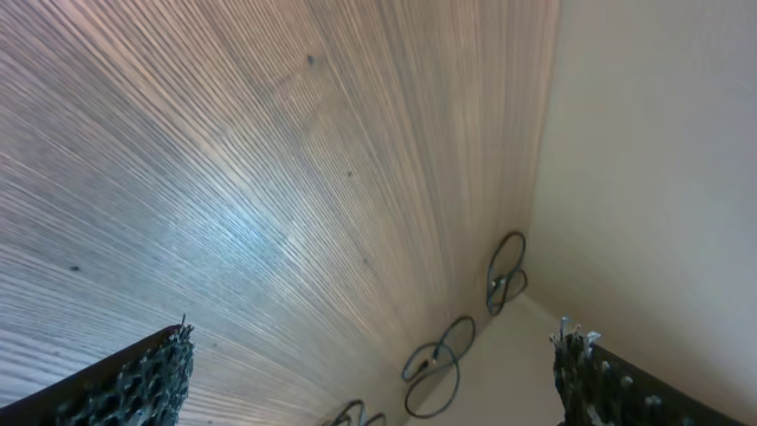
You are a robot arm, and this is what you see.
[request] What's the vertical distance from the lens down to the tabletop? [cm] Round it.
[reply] 20
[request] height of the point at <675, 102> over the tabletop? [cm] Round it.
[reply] 14
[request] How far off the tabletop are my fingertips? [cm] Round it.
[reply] 16
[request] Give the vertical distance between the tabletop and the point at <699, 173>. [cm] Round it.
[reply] 19
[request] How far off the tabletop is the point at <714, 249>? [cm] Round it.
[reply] 26
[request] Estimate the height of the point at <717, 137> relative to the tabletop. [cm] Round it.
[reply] 19
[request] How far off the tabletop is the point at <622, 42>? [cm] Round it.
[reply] 7
